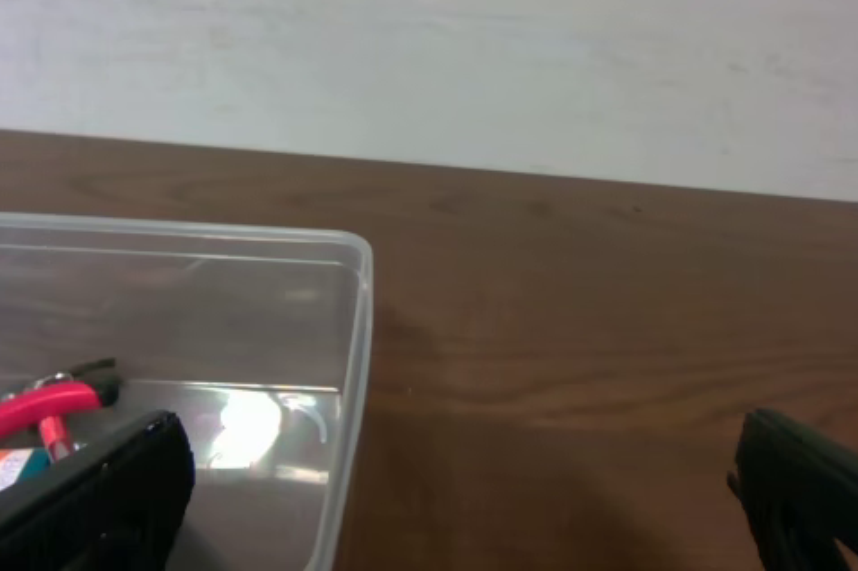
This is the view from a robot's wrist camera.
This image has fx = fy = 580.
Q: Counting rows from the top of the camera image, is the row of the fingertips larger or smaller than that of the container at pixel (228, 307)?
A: Larger.
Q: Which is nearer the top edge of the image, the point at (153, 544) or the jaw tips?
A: The jaw tips.
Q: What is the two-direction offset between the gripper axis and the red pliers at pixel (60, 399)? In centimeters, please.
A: Left 17.9 cm; down 10.2 cm.
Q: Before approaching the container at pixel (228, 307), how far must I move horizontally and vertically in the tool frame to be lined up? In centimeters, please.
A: Left 11.6 cm; down 8.2 cm.
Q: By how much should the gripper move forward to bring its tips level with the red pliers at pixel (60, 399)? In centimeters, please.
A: 13.7 cm.
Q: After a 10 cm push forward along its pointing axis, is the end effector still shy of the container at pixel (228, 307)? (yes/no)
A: Yes.
